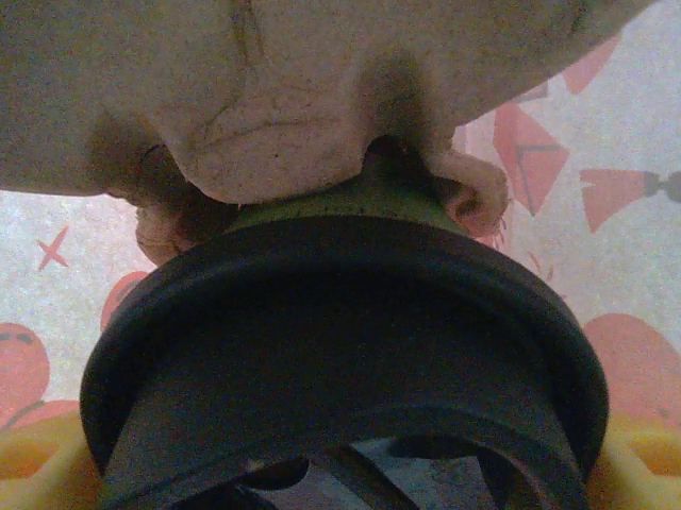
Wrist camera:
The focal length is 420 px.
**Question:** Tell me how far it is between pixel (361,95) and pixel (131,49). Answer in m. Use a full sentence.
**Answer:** The estimated distance from pixel (131,49) to pixel (361,95) is 0.037 m.

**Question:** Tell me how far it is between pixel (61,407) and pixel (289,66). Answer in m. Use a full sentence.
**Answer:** The estimated distance from pixel (289,66) to pixel (61,407) is 0.281 m.

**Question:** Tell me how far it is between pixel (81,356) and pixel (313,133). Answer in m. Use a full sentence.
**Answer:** The estimated distance from pixel (313,133) to pixel (81,356) is 0.226 m.

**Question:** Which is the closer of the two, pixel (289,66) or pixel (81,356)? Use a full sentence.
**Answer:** Of pixel (289,66) and pixel (81,356), nearest the camera position is pixel (289,66).

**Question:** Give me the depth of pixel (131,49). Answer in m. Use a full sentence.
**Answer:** The estimated depth of pixel (131,49) from the camera is 0.062 m.

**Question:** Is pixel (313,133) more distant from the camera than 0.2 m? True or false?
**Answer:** false

